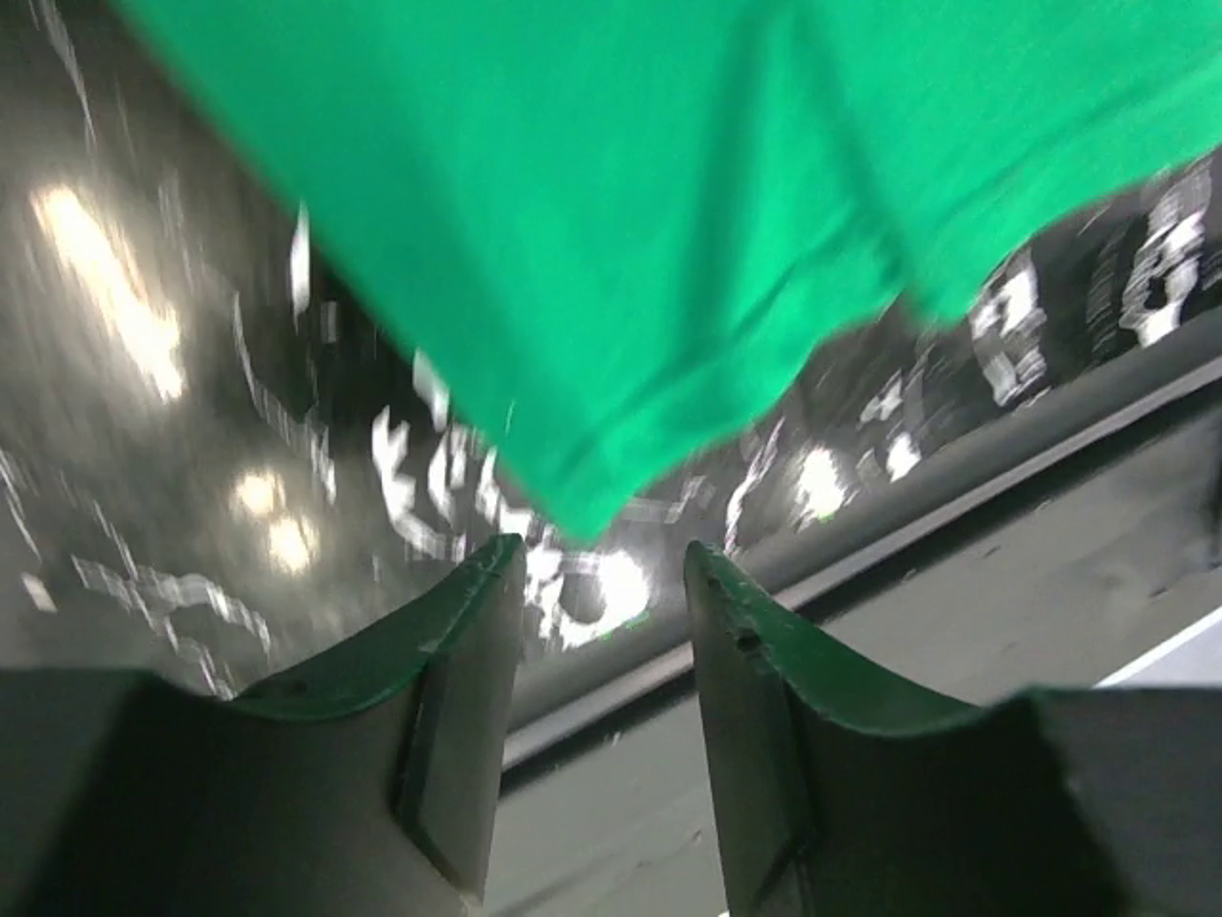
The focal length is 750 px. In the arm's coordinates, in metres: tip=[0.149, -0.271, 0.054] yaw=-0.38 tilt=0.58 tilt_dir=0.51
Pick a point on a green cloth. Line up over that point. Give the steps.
Green cloth: pixel (617, 209)
Going straight down, the gripper lands at: (549, 487)
Offset right in the image ~ 0.017 m
Offset up in the image ~ 0.064 m
Image right, in the arm's axes = (cos(yaw), sin(yaw)) = (cos(-0.38), sin(-0.38)) = (0.929, -0.371)
Image up, in the arm's axes = (-sin(yaw), cos(yaw)) = (0.371, 0.929)
Move = offset right * image right + offset up * image up = 0.017 * (0.929, -0.371) + 0.064 * (0.371, 0.929) = (0.040, 0.053) m
Target = tip + move = (0.149, -0.271) + (0.040, 0.053) = (0.189, -0.218) m
Length of the move = sqrt(0.040**2 + 0.053**2) = 0.066 m
Lined up before moving (within 0.02 m)? 0.066 >= 0.02, so no
